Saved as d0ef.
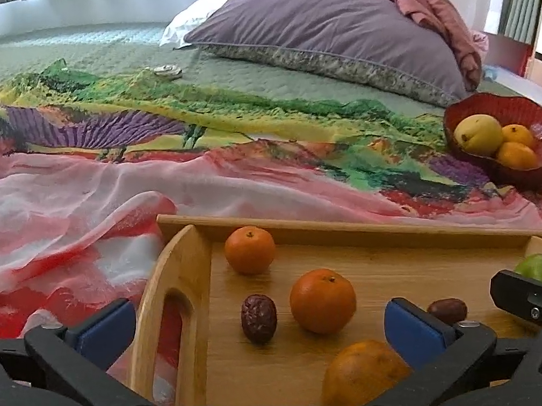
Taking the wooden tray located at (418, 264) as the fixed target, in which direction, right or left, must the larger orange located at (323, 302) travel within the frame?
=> Right.
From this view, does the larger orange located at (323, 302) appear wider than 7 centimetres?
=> No.
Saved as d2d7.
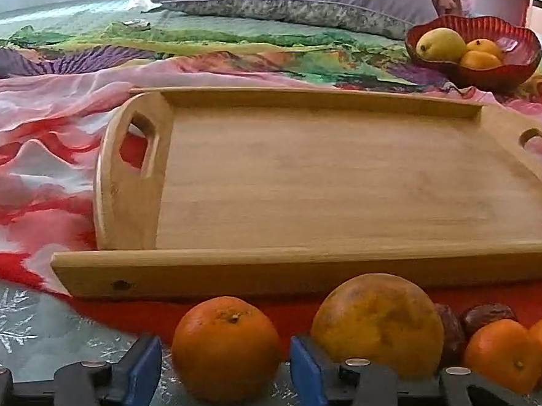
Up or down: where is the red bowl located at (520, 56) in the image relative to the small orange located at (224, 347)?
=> Up.
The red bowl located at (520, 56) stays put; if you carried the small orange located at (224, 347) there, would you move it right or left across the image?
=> Right.
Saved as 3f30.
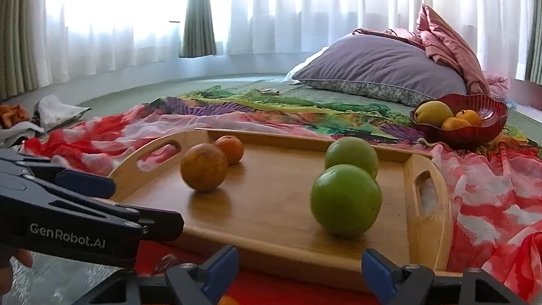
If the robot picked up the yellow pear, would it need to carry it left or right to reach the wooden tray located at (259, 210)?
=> Left.
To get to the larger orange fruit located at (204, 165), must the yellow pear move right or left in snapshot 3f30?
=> Left.
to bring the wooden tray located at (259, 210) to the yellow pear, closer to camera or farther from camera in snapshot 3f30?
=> Farther.
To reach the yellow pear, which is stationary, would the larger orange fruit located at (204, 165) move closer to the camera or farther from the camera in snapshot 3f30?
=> Farther.
